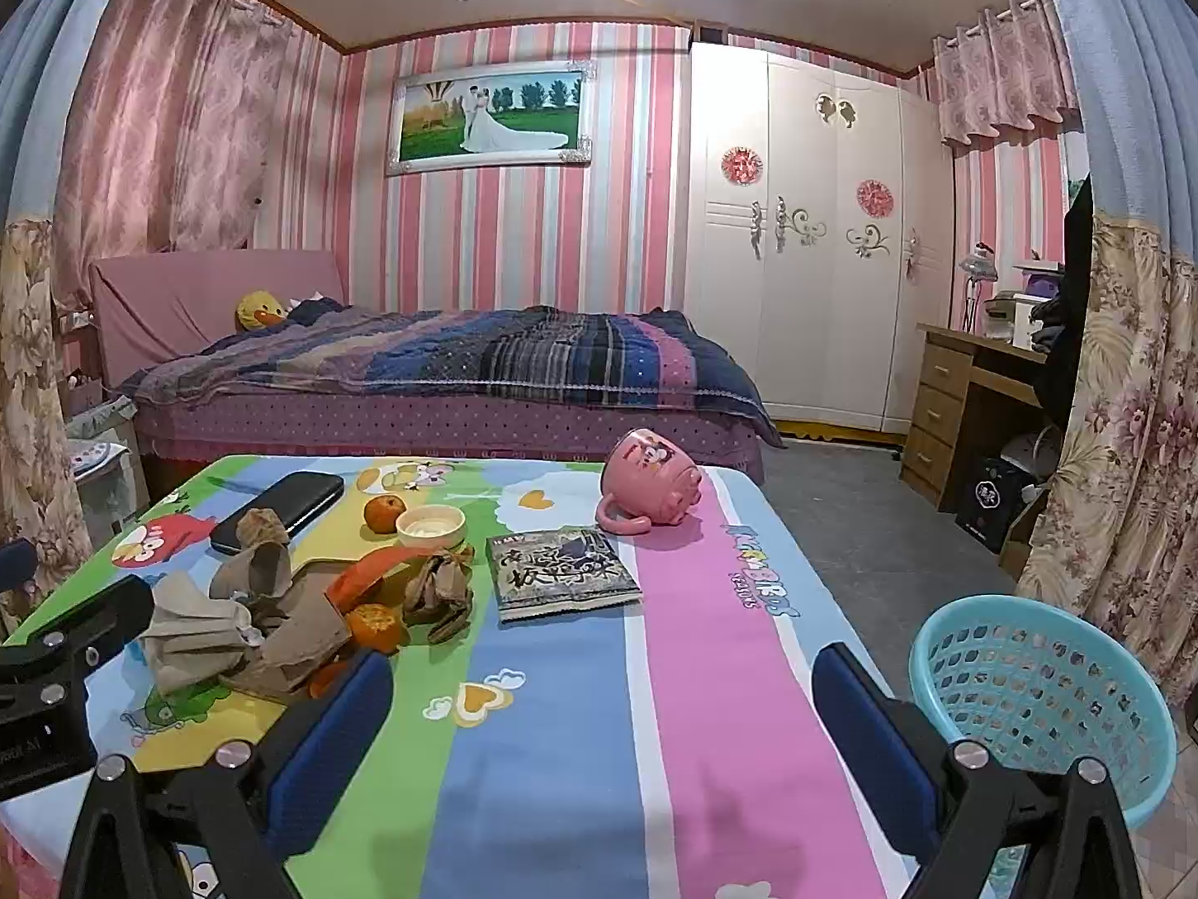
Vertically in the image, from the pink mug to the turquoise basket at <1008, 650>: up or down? down
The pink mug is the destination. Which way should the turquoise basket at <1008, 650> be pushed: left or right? left
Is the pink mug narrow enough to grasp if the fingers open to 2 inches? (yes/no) no
